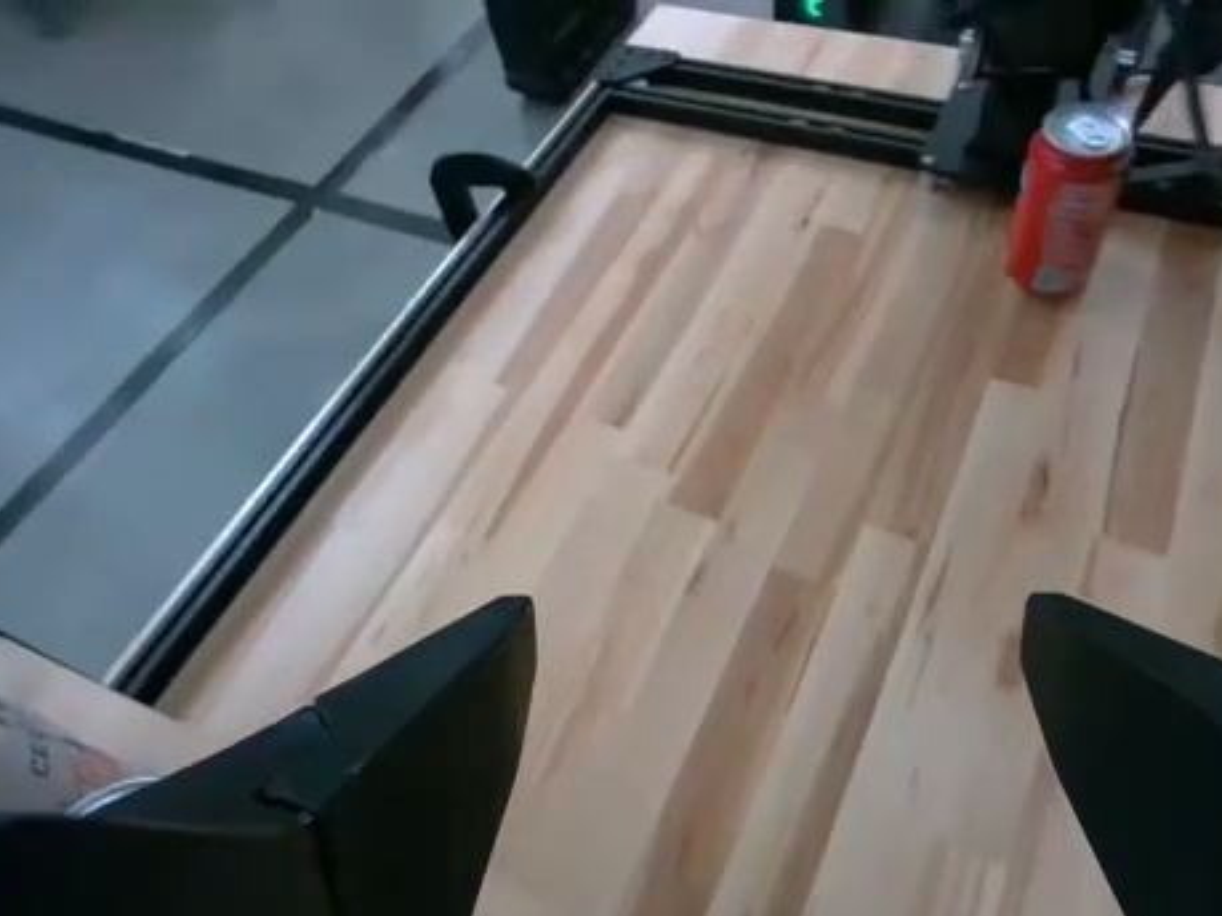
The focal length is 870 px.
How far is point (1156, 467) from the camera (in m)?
0.555
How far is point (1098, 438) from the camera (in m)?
0.570
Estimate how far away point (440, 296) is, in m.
0.688
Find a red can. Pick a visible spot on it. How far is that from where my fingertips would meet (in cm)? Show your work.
Where the fingertips would meet: pixel (788, 637), depth ~ 11.0 cm
Red can: pixel (1084, 142), depth ~ 54.9 cm
Ahead = object depth - fingertip depth = 54.9 - 11.0 = 43.9 cm
Right of the fingertips ~ 23.1 cm
Down from the fingertips ~ -24.0 cm
Total distance = sqrt(ahead**2 + right**2 + down**2) = sqrt(43.9**2 + 23.1**2 + (-24.0)**2) = 55.1 cm
